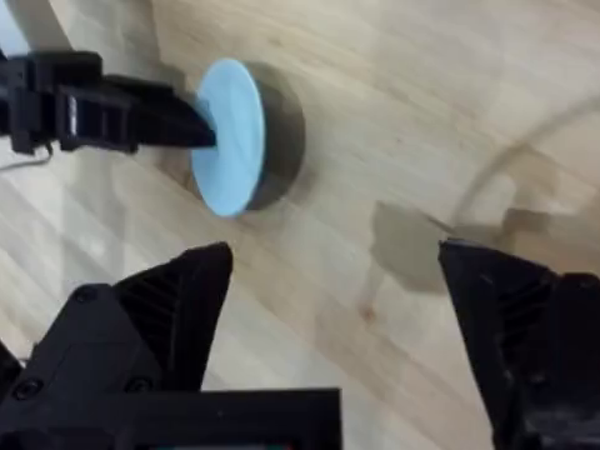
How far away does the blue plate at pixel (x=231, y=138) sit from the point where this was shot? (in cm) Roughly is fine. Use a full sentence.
The z-distance from the camera to the blue plate at pixel (x=231, y=138) is 35 centimetres.
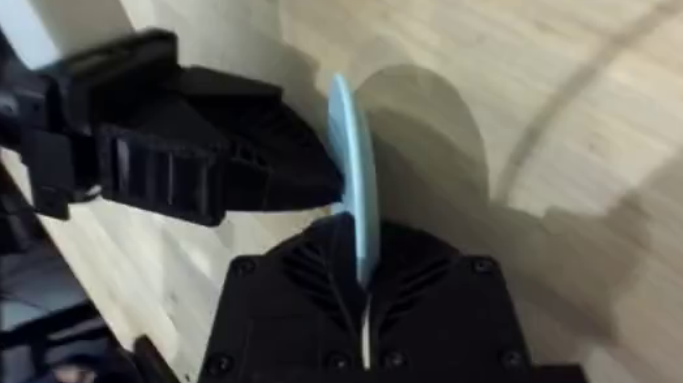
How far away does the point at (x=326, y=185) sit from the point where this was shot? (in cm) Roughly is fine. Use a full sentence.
The z-distance from the camera to the point at (x=326, y=185) is 22 centimetres.
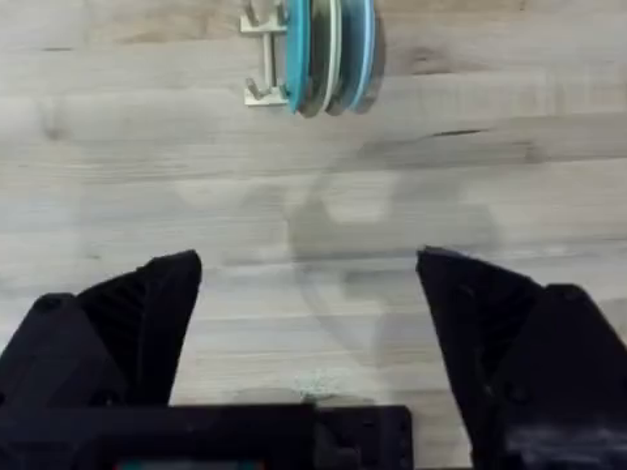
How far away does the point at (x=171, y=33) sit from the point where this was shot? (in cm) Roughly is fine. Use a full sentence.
The z-distance from the camera to the point at (x=171, y=33) is 47 centimetres.
